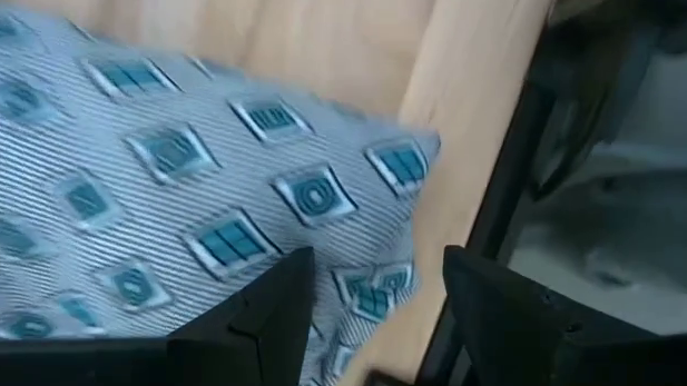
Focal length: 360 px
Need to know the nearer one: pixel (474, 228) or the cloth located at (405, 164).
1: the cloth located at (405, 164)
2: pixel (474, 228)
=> 1: the cloth located at (405, 164)
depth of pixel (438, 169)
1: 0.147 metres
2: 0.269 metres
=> 1: 0.147 metres
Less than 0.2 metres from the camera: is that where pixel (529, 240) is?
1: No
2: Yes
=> 2: Yes
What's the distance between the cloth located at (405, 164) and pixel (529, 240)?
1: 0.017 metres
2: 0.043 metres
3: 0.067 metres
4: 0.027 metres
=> 3: 0.067 metres
